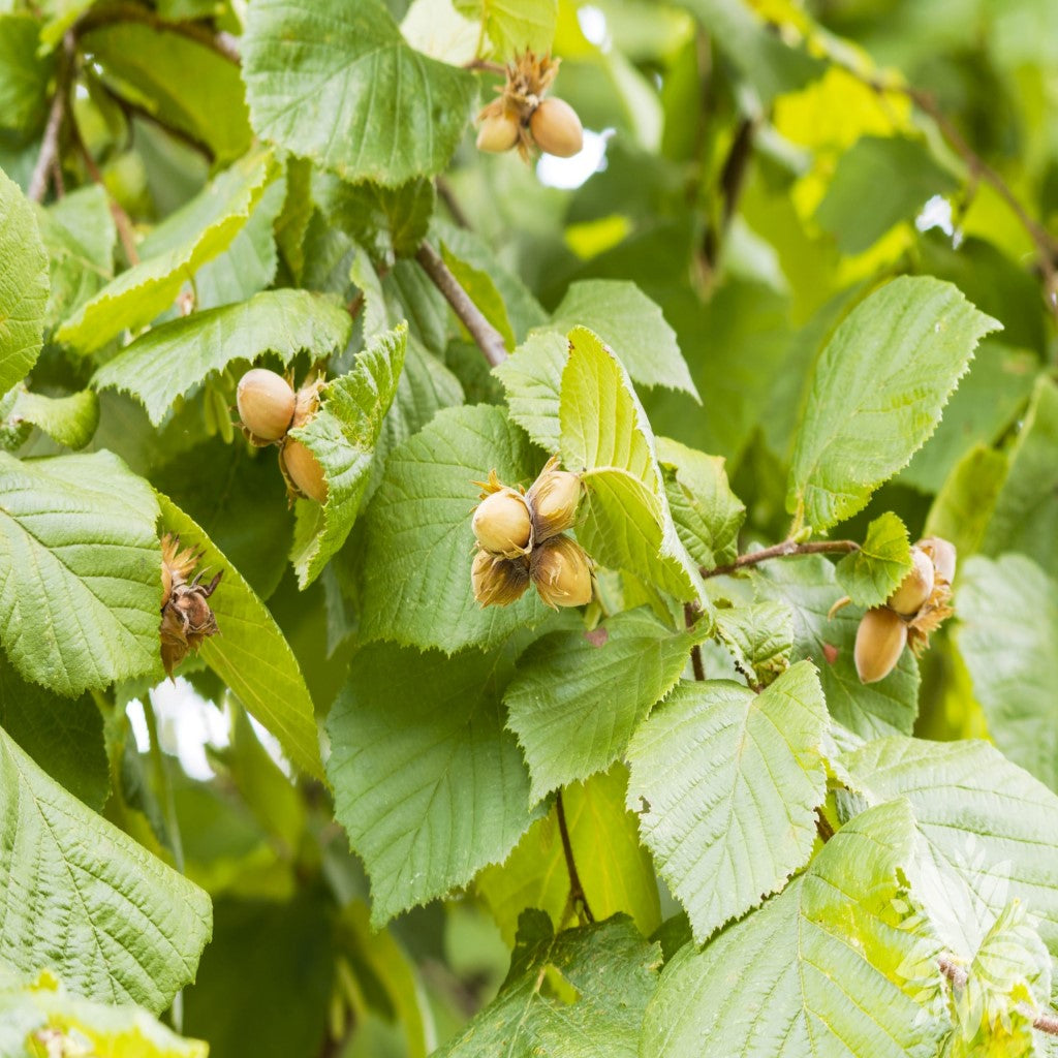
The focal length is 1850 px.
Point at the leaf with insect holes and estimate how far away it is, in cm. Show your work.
Position in the image: (732, 790)
Opposite edges: (695, 938), (801, 661)
Apparent size = √((801 - 695)² + (938 - 661)²) = 297 px
Actual size ≈ 7.2 cm
Distance from the camera = focal length × actual size / apparent size = 1850 × 7.2 / 297 = 44.8 cm
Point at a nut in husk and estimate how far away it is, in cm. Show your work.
Position in the image: (183, 604)
Opposite edges: (172, 675), (177, 537)
Apparent size = √((177 - 172)² + (675 - 537)²) = 138 px
Actual size ≈ 3.5 cm
Distance from the camera = focal length × actual size / apparent size = 1850 × 3.5 / 138 = 46.9 cm
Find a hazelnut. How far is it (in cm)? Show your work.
Position in the image: (879, 644)
Opposite edges: (868, 682), (888, 608)
Apparent size = √((888 - 868)² + (682 - 608)²) = 77 px
Actual size ≈ 2.1 cm
Distance from the camera = focal length × actual size / apparent size = 1850 × 2.1 / 77 = 50.5 cm
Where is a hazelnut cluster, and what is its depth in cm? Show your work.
Position in the image: (530, 541)
Opposite edges: (519, 598), (548, 460)
Apparent size = √((548 - 519)² + (598 - 460)²) = 141 px
Actual size ≈ 3.5 cm
Distance from the camera = focal length × actual size / apparent size = 1850 × 3.5 / 141 = 45.9 cm
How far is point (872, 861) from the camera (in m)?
0.43
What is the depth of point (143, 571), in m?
0.46
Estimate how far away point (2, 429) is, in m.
0.50
